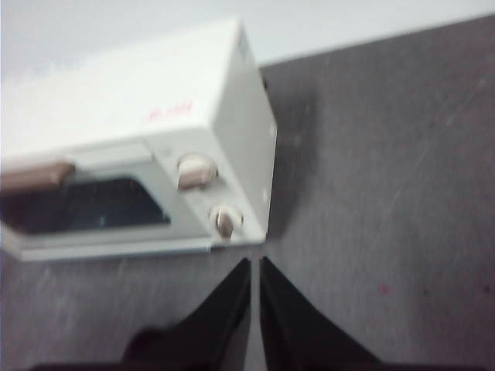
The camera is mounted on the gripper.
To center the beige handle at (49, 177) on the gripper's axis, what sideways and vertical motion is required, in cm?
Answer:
left 18.1 centimeters / down 3.4 centimeters
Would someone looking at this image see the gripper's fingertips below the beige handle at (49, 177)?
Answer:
yes
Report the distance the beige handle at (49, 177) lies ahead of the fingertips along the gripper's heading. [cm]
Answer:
18.7 centimeters
